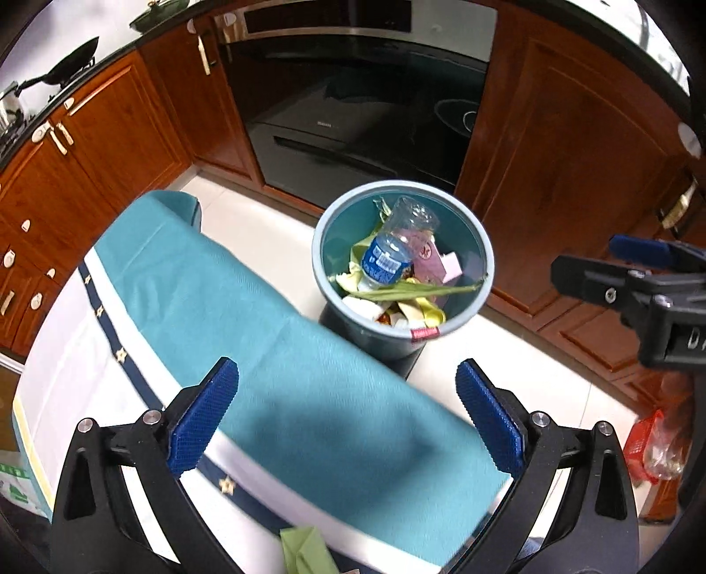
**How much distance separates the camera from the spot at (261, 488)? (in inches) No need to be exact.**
6 inches

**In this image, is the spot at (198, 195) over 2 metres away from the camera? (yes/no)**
no

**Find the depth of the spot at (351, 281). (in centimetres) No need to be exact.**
43 centimetres

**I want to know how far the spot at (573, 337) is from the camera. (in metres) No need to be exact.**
0.51 metres

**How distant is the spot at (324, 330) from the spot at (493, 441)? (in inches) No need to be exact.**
7 inches

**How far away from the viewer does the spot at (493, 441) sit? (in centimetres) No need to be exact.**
7 centimetres

